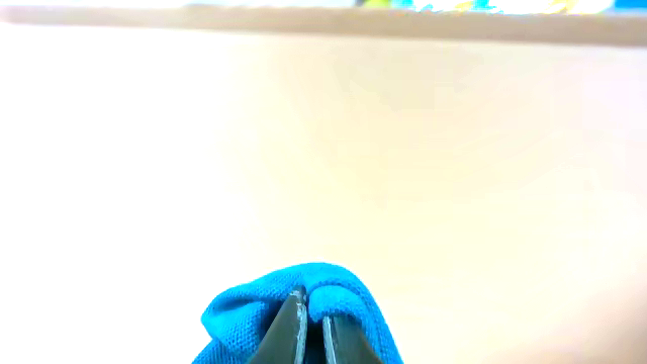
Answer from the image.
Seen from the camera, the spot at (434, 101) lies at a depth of forty centimetres.
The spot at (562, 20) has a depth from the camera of thirty-five centimetres.
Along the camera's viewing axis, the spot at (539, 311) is forty-seven centimetres out.
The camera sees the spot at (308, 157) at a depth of forty-five centimetres.
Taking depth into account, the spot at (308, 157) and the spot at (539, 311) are forty centimetres apart.
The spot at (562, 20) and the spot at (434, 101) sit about fifteen centimetres from each other.
